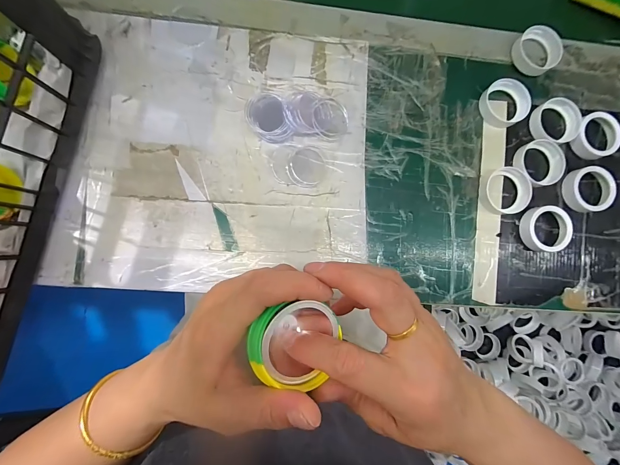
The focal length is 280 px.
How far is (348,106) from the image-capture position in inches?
12.65

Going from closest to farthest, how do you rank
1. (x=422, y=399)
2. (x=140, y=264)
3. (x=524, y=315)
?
(x=422, y=399) < (x=140, y=264) < (x=524, y=315)

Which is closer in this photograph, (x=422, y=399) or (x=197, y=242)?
(x=422, y=399)

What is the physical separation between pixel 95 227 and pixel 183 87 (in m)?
0.180

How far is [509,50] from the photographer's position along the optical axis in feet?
1.108

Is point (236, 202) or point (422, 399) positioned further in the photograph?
point (236, 202)

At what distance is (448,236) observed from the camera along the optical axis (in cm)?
32.4

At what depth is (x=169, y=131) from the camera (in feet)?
0.996

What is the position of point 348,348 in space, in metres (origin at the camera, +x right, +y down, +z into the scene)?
(0.020, 0.060, 0.143)

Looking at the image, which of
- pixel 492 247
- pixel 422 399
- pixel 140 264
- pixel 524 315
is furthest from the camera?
pixel 524 315

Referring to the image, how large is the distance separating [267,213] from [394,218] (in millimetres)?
146

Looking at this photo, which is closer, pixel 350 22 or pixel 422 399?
pixel 422 399

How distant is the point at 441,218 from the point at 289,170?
0.187 meters

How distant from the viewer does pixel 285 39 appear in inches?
12.59

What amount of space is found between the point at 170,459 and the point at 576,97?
0.561m

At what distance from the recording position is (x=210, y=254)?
302 millimetres

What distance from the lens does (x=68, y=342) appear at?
0.961 m

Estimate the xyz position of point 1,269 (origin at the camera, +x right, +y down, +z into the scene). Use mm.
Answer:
(-286, 35, 255)

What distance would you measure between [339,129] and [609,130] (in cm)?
32.7

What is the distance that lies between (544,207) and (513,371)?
0.409 metres

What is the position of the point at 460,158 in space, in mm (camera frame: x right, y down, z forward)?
(180, -89, 330)

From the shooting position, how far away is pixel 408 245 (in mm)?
320

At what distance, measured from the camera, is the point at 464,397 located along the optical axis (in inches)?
6.22
